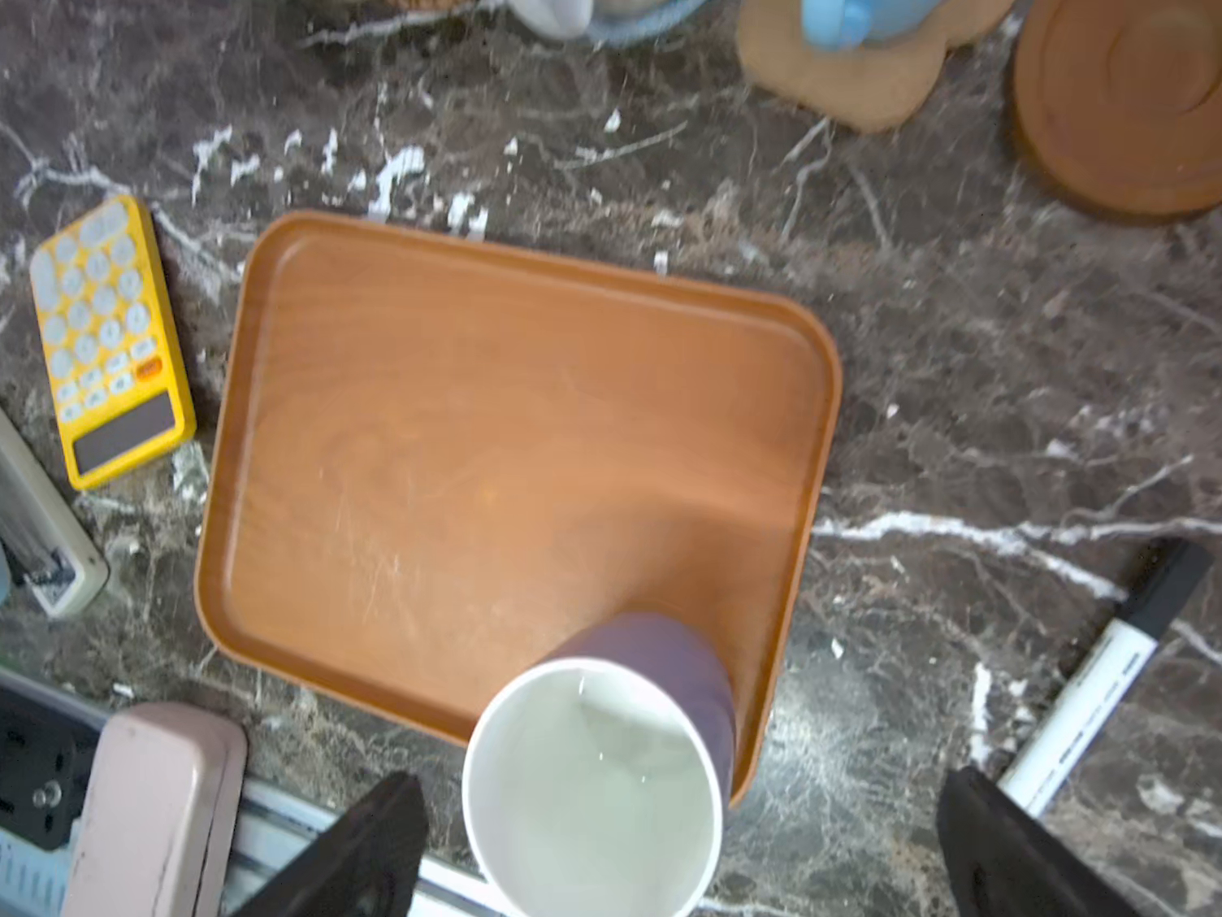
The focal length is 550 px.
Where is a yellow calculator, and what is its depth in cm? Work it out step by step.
Position in the image: (106, 316)
Endpoints: (81, 218), (135, 465)
Apparent size = √((135 − 81)² + (465 − 218)²) = 253 px
Actual size ≈ 13.9 cm
Depth = focal length × actual size / apparent size = 550 × 13.9 / 253 = 30.2 cm
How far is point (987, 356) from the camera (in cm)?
22.9
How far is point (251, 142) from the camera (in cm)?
30.0
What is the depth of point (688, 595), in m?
0.25
